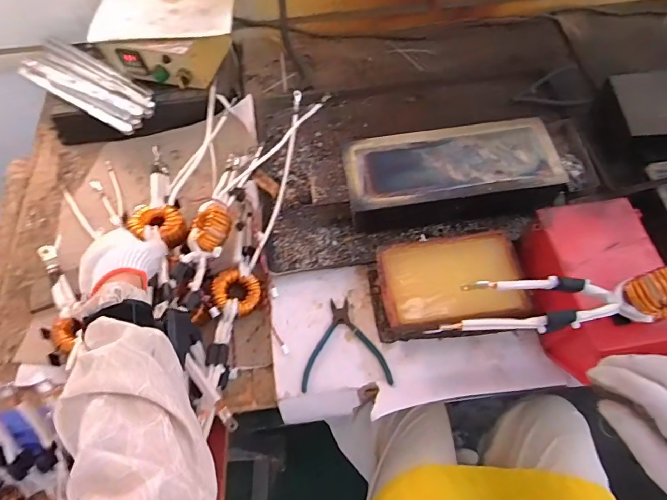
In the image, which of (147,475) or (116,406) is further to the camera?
(116,406)

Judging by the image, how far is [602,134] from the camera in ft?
2.475

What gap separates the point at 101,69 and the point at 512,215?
84.4 centimetres

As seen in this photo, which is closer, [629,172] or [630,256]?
[630,256]

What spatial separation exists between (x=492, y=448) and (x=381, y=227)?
0.402 metres

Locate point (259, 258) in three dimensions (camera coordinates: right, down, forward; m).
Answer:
(-0.115, 0.014, 0.663)

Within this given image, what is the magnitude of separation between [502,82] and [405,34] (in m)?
0.263

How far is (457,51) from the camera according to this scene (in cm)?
94.1

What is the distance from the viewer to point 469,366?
570 millimetres

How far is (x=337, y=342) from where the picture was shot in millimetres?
617

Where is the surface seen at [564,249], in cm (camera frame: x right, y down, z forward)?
(30.8, -0.1, 53.4)

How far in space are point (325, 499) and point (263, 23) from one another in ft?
4.214

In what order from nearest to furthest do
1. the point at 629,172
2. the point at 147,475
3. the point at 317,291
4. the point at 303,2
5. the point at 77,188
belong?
1. the point at 147,475
2. the point at 317,291
3. the point at 629,172
4. the point at 77,188
5. the point at 303,2

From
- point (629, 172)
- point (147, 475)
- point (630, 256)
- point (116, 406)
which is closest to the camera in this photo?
point (147, 475)

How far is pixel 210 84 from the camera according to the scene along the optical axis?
2.727 feet

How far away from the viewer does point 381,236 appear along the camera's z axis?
699mm

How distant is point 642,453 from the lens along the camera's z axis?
306 millimetres

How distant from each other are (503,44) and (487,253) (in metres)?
0.628

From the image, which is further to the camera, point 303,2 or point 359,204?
point 303,2

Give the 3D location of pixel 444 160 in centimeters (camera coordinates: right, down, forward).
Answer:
(18.0, -14.5, 66.5)

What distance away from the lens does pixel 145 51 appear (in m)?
0.802

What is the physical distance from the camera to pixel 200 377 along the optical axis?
1.815 feet

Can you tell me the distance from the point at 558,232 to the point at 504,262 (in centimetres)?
8.1
